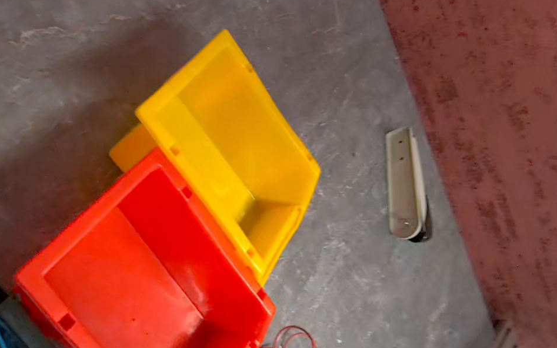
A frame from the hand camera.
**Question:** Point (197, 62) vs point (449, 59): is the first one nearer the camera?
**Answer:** Yep.

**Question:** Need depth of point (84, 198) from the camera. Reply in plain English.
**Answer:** 279 mm.

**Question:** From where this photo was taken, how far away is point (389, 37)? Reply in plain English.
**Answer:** 752 mm.

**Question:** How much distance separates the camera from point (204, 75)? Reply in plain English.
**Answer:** It's 344 mm away.

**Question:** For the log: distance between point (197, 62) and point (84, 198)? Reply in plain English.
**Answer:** I'd say 128 mm.

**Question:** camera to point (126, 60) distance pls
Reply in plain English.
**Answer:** Somewhere near 344 mm.

